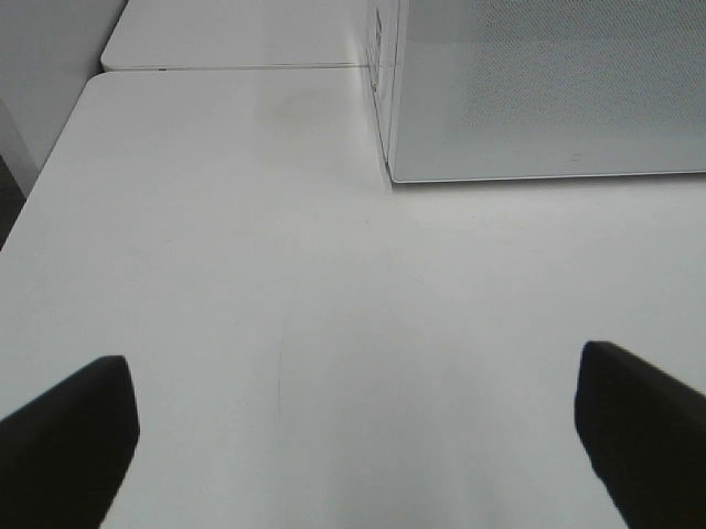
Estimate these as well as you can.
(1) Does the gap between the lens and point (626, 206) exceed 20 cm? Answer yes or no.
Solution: yes
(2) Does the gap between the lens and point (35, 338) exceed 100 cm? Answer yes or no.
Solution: no
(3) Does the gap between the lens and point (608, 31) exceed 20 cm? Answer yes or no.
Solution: yes
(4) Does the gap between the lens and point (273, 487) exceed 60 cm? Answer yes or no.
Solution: no
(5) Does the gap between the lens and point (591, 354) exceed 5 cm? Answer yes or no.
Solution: yes
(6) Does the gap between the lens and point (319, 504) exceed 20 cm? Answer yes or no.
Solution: yes
